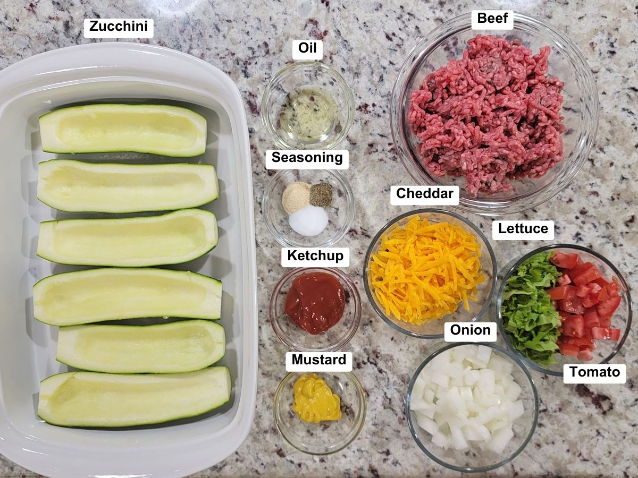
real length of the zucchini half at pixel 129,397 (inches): 7.2
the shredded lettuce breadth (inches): 1.9
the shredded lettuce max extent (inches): 3.7
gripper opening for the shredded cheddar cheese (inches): 4.0
